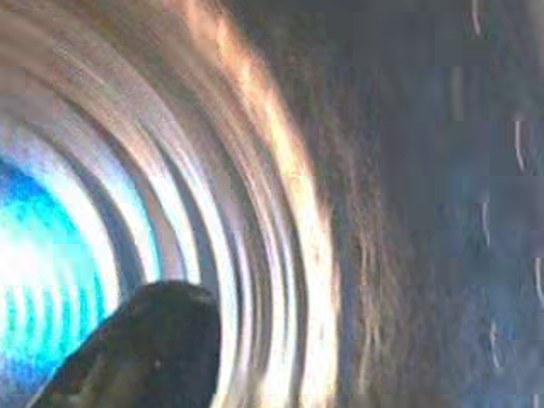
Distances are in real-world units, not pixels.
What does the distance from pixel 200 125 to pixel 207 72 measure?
0.04 m

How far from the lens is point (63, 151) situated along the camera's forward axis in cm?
51.9

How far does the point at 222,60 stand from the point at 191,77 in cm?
2.7

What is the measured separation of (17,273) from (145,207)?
9.4 cm

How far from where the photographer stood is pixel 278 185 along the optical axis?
504 millimetres

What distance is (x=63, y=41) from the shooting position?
52.5 centimetres

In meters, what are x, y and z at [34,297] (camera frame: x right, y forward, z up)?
(-0.158, 0.496, -0.064)

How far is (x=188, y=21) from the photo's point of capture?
1.647ft

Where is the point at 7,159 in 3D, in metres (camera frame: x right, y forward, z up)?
(-0.178, 0.512, 0.029)

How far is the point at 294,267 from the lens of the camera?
1.634 feet

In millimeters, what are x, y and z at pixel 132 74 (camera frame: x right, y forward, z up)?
(-97, 524, 91)

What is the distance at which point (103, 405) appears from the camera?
0.216ft

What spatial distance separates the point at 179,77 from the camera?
517 mm

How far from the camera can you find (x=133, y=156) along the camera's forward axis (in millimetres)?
521

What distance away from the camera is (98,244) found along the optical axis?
1.677ft
